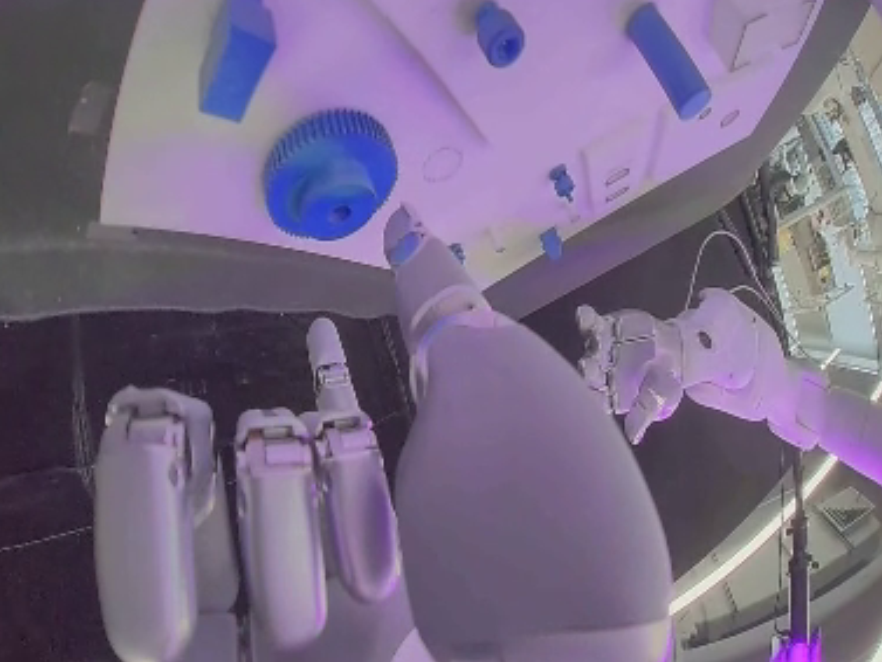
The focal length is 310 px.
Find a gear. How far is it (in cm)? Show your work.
Position in the image: (328, 171)
Edge pixels: (329, 111), (329, 239)
Size in pixels = 239 - 111 = 128 px
Physical size: about 4.6 cm
Distance = focal length * physical size / size in pixels = 310 * 4.6 / 128 = 11.1 cm
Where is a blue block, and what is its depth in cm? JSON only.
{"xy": [235, 50], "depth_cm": 4.9}
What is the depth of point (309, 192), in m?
0.111
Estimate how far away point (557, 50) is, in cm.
9.0
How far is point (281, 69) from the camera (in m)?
0.079
